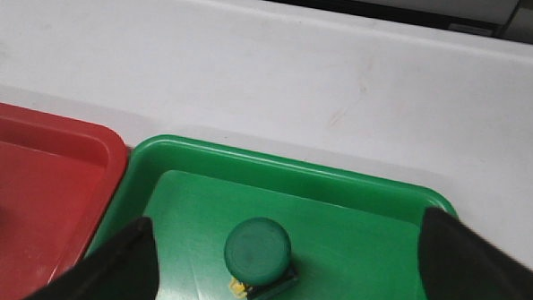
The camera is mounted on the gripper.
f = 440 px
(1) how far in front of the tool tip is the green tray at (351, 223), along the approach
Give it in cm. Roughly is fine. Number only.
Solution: 18
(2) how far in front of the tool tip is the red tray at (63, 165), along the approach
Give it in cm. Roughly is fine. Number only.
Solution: 23
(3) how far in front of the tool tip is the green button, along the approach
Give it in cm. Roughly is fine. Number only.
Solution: 11
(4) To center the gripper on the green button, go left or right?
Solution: left
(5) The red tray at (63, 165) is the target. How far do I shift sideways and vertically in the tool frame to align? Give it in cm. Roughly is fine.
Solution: 18 to the left; 9 down
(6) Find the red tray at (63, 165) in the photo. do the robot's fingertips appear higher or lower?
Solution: lower
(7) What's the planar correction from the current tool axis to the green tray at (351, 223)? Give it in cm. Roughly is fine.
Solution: 5 to the right; 11 down
